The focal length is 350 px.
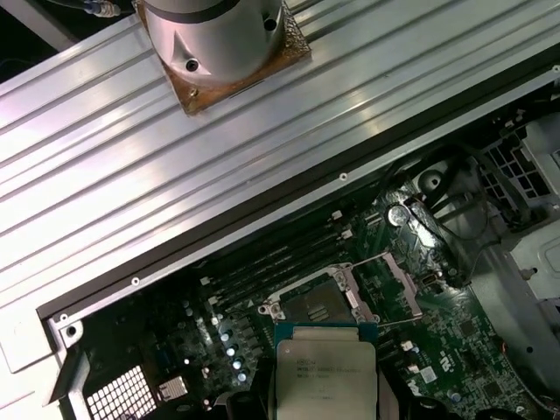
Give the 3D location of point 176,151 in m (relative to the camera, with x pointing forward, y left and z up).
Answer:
(0.307, 0.093, 0.056)

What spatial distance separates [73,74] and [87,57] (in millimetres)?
21

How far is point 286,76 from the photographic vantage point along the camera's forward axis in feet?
1.001

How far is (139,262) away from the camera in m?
0.185

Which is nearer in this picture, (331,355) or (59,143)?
(331,355)

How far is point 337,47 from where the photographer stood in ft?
1.008

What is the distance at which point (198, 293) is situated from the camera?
33.0 centimetres

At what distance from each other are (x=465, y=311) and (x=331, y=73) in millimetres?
252

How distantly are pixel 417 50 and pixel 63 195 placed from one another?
341mm

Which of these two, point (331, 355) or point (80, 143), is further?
point (80, 143)

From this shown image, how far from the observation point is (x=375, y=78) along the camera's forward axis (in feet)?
0.989

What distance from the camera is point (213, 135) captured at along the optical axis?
12.00 inches

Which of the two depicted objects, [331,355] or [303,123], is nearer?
[331,355]

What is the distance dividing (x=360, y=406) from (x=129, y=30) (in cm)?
34.7

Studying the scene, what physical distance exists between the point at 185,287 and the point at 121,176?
117 mm

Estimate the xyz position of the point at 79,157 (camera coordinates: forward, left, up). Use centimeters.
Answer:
(31.3, 18.3, 5.3)

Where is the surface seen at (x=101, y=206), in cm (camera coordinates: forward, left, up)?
(30.7, 15.9, 0.7)

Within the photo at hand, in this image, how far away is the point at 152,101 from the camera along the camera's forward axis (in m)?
0.309

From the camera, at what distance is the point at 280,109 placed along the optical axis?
30.3 cm

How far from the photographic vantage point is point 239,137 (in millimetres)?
303
